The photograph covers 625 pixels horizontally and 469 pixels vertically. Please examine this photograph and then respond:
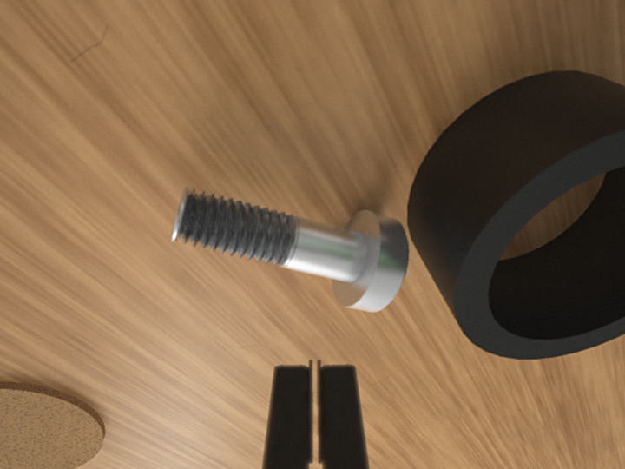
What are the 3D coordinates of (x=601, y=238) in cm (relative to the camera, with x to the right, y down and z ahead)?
(12.4, 0.2, 17.8)

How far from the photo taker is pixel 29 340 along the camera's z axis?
0.610ft

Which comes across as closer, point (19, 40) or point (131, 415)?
point (19, 40)

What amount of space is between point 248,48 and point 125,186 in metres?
0.066

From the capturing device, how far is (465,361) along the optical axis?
0.245 metres

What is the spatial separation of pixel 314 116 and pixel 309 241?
0.044 metres

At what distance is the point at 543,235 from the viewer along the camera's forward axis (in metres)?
0.194

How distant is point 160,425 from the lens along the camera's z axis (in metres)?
0.238

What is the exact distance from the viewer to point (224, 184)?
0.154 m

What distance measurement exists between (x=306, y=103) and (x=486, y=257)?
7.7 cm

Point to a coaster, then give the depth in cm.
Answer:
(46, 428), 21.8 cm

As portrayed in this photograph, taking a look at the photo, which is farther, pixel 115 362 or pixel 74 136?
pixel 115 362

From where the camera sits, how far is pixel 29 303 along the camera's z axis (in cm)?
17.4

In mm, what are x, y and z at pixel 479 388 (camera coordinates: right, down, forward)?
(107, 99, 266)

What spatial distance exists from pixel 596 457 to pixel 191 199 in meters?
0.420

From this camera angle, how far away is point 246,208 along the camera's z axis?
0.463 ft

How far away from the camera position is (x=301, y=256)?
143 millimetres

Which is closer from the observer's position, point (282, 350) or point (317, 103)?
point (317, 103)

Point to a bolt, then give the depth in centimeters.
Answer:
(304,245), 14.2 centimeters
